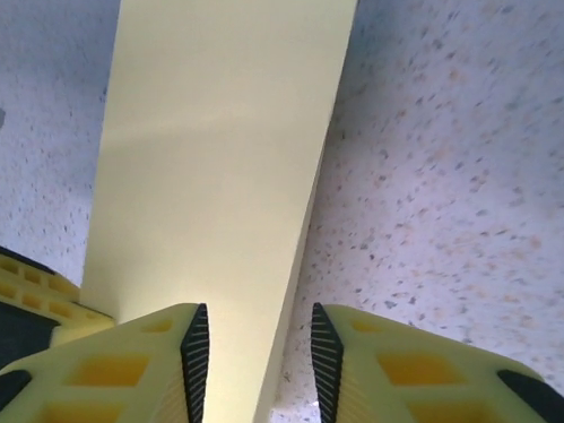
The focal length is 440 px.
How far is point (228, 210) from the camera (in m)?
0.174
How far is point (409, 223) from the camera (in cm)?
18.9
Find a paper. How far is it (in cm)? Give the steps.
Pixel: (227, 66)
Opposite edges: (96, 181), (306, 214)
Span in the image = √((306 - 96)² + (214 - 181)²) = 213 px
Actual span ≈ 8.9 cm
Depth = focal length · actual span / span in the image = 440 · 8.9 / 213 = 18.4 cm
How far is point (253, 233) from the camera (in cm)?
17.2
